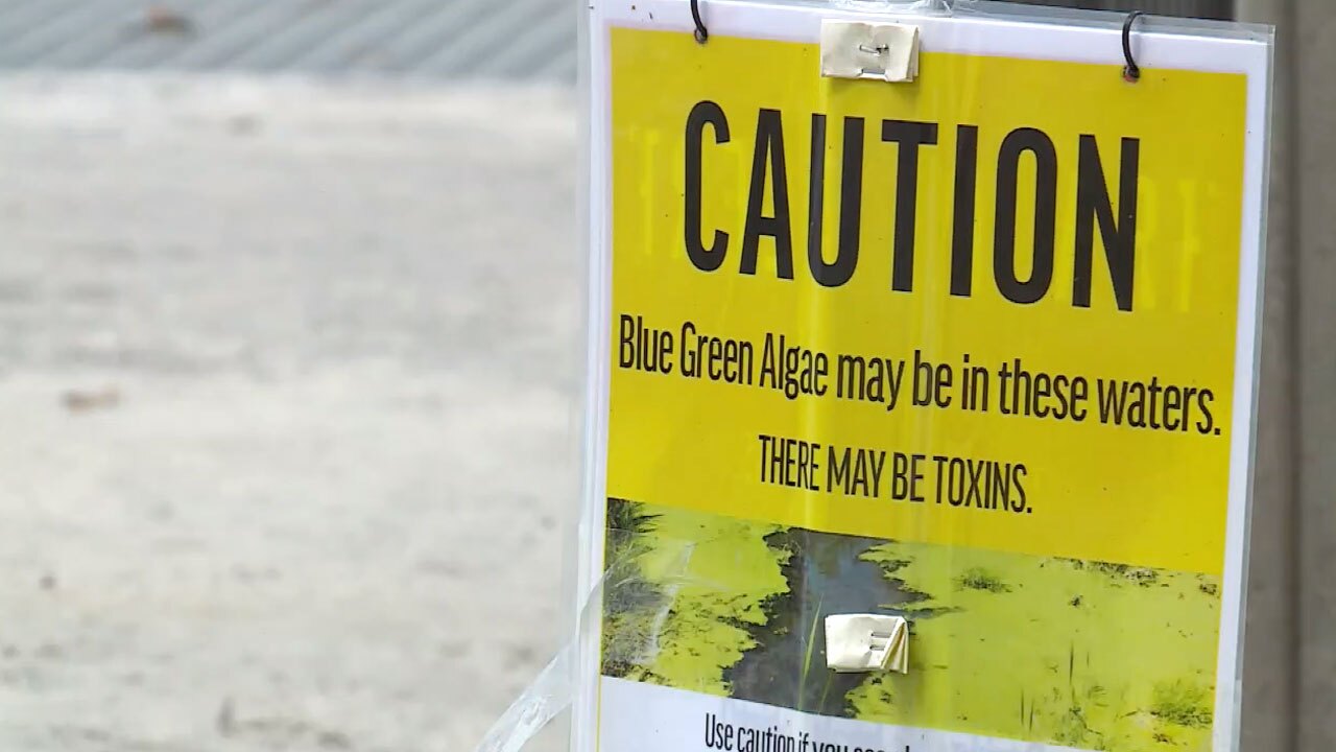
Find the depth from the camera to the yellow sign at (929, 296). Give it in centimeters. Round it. 80 centimeters
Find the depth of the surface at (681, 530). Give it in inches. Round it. 33 inches
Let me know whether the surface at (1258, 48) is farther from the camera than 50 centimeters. Yep
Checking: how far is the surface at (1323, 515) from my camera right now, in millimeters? 996 millimeters
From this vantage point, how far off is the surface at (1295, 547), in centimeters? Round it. 100 centimeters
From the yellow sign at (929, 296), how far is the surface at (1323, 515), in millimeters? 272 millimeters
